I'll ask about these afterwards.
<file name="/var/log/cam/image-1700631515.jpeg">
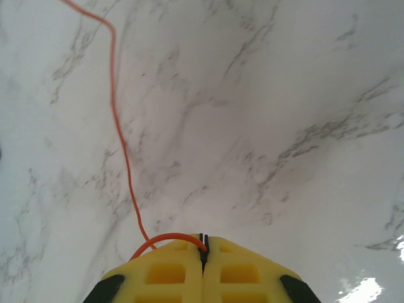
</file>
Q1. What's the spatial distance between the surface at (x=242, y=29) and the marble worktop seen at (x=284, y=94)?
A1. ~4.1 cm

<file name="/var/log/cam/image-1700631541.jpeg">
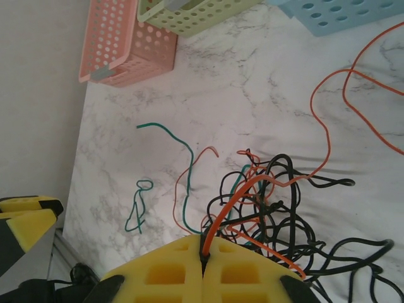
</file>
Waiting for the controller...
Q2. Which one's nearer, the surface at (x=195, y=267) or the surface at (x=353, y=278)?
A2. The surface at (x=195, y=267)

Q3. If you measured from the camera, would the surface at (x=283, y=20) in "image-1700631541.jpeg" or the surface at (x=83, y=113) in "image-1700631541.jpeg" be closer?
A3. The surface at (x=283, y=20) in "image-1700631541.jpeg"

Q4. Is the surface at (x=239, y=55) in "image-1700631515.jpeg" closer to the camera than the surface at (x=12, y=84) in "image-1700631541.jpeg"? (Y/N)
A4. Y

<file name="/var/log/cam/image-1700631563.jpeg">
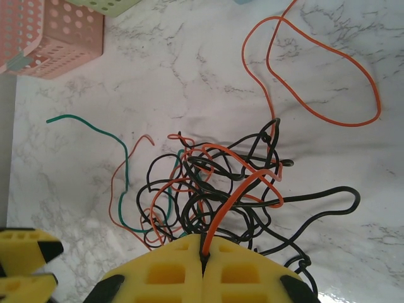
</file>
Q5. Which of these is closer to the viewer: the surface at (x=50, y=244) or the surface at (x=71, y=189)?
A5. The surface at (x=50, y=244)

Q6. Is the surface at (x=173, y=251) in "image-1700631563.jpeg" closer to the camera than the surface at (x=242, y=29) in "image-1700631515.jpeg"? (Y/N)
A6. Y

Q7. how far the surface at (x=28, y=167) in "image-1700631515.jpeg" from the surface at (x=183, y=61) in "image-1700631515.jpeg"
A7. ~16.9 cm

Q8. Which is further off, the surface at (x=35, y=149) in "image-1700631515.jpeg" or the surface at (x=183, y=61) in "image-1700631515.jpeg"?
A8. The surface at (x=35, y=149) in "image-1700631515.jpeg"

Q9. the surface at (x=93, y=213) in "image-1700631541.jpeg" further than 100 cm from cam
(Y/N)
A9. N

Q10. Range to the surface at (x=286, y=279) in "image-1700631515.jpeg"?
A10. ~6.2 cm

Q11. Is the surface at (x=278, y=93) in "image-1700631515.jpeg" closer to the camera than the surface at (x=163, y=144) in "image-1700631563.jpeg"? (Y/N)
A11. Y

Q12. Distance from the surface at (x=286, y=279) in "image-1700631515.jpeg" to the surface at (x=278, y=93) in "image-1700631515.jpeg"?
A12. ~9.0 cm

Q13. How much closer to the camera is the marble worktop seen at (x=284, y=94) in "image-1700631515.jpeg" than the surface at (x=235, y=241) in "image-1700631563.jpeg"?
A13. 8.5 cm

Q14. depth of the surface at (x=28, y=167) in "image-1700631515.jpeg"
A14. ~21.5 cm

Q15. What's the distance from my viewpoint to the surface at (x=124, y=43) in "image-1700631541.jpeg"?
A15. ~54.0 cm

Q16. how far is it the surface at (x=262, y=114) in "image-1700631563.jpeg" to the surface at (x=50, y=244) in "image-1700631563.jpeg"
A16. ~25.3 cm

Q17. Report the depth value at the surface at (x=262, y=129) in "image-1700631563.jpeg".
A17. ~20.0 cm

